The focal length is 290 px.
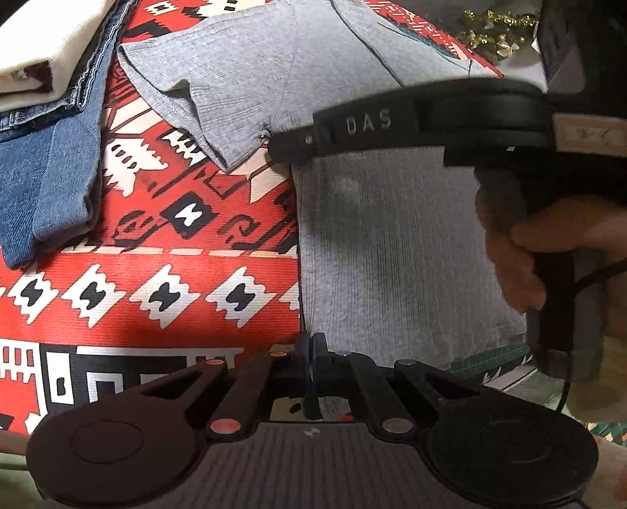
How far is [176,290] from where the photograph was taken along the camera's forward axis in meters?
0.144

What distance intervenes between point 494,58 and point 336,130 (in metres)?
1.658

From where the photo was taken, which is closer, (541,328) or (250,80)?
(541,328)

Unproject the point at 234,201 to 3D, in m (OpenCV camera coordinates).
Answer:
(-0.046, -0.042, 0.164)

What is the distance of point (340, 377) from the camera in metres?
0.098

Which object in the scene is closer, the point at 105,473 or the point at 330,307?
the point at 105,473

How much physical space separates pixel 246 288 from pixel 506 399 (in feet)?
0.445

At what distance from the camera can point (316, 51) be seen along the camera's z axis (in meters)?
0.204

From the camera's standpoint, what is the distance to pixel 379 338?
0.188 metres

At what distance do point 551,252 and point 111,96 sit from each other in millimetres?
257

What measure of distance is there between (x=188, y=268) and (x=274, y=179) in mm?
77

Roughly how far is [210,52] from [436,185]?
22.2cm

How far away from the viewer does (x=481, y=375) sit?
235mm

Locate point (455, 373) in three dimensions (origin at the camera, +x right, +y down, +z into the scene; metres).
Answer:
(0.122, 0.087, 0.218)

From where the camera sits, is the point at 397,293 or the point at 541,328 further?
the point at 397,293

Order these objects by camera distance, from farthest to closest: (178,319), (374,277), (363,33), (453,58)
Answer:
(453,58) → (363,33) → (374,277) → (178,319)

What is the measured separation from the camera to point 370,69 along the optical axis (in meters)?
0.228

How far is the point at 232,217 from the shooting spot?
162 millimetres

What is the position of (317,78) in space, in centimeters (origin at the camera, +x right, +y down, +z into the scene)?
(0.4, -15.9, 19.9)

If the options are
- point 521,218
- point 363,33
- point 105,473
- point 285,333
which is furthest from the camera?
point 363,33

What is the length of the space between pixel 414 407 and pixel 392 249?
0.466 ft

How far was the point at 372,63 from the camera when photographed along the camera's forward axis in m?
0.231

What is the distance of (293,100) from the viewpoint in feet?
0.612
